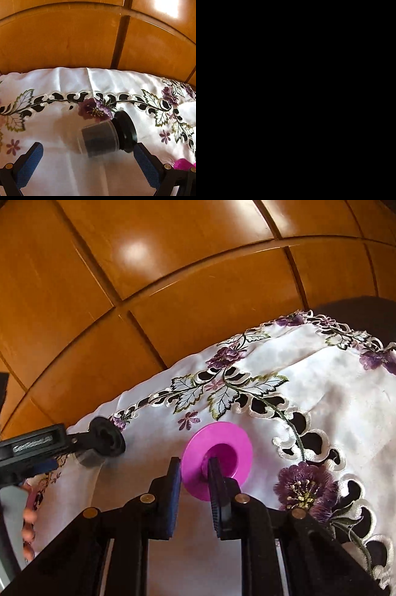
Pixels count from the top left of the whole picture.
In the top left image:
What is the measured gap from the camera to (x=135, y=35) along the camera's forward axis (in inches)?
9.72

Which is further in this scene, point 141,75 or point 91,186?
point 141,75

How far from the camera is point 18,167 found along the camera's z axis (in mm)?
50

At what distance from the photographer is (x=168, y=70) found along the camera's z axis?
0.34 m

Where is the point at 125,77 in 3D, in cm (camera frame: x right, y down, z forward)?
(6.8, -5.0, 25.7)

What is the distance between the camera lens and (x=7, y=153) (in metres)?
0.10

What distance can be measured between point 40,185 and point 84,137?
0.301ft

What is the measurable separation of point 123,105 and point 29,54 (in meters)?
0.28

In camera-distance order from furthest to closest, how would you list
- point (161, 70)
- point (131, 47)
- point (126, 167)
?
point (161, 70)
point (131, 47)
point (126, 167)

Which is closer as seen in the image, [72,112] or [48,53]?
[72,112]

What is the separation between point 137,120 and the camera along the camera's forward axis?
18.3 centimetres

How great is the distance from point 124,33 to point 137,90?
154 millimetres

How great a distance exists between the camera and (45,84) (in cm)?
20.4

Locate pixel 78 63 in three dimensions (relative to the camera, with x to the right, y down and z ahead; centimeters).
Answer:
(-5.3, -10.1, 29.9)

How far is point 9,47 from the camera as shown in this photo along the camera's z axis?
201mm

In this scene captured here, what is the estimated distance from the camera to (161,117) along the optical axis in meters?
0.20

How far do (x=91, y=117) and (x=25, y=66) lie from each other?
26.3 cm
